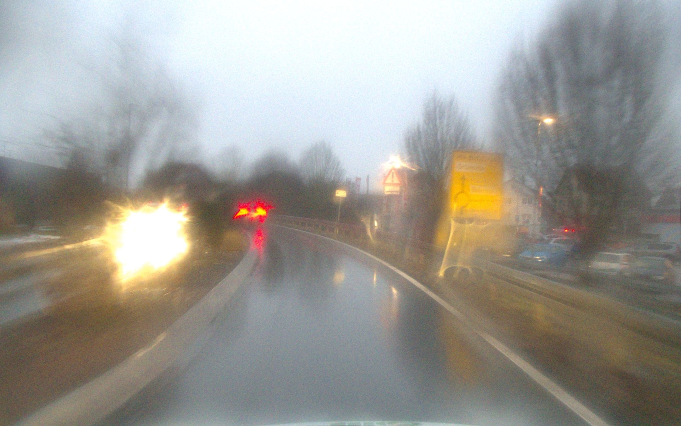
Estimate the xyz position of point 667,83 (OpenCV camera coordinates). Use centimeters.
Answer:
(641, -240, 1141)

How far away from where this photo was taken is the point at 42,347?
214 inches

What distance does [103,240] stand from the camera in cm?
746

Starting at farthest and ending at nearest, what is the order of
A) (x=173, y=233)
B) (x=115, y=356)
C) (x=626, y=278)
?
(x=626, y=278) > (x=173, y=233) > (x=115, y=356)

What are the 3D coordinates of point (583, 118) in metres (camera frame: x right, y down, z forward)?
(4.90, -1.78, 11.81)

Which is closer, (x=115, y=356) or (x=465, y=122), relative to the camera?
(x=115, y=356)

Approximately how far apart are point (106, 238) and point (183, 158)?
136 cm

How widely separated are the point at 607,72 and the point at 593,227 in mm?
3697

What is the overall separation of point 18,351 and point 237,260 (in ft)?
33.3

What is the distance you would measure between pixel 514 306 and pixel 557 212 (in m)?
5.42

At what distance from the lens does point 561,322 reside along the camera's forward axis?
26.0 ft

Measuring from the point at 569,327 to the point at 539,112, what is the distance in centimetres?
652

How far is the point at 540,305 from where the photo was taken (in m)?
7.84

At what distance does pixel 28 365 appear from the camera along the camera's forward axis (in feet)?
16.2

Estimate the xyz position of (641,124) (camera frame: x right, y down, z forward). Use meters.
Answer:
(6.63, -1.81, 12.86)

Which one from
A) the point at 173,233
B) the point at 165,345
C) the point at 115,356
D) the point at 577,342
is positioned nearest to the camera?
the point at 115,356

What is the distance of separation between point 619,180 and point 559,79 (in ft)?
8.24

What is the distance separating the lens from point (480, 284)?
476 inches

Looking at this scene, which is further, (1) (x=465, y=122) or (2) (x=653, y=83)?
(1) (x=465, y=122)

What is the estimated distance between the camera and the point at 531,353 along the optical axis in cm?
648

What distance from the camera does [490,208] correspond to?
50.1ft

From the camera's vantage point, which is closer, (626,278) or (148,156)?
(148,156)

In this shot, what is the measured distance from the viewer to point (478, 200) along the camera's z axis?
15.2 meters
